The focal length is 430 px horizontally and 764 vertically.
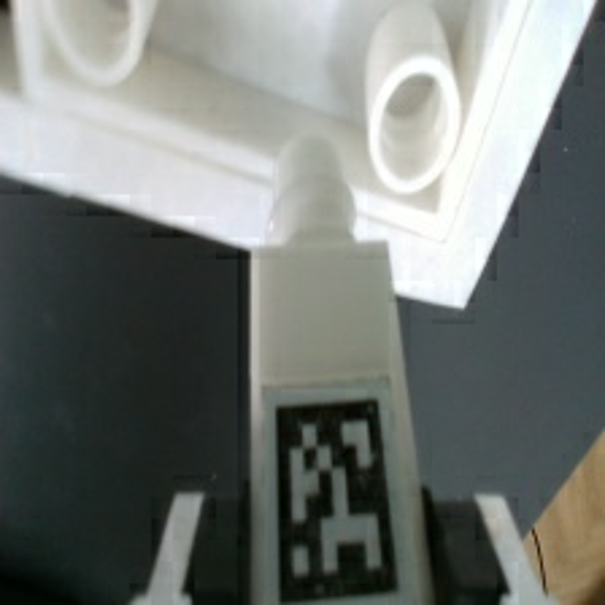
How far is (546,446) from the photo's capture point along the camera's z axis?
0.29 metres

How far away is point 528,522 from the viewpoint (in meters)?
0.34

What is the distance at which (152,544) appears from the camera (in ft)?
1.13

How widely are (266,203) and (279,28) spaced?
0.04 metres

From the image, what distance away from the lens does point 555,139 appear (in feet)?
0.65

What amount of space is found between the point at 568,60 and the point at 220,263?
0.16m

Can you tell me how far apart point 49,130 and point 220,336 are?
0.359ft

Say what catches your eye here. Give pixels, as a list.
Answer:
- tagged leg [330,406]

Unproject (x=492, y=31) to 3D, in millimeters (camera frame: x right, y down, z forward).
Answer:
(65, -53, 150)

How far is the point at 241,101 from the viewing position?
6.91 inches

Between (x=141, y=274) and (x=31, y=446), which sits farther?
(x=31, y=446)

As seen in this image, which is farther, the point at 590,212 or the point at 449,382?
the point at 449,382

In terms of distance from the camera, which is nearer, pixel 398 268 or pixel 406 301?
pixel 398 268

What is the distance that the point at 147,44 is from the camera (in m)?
0.17

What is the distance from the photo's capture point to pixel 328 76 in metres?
0.18

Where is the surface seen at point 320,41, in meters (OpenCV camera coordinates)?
(0.005, -0.059, 0.174)

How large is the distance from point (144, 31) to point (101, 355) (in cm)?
14.3

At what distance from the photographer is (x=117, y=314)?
0.787ft
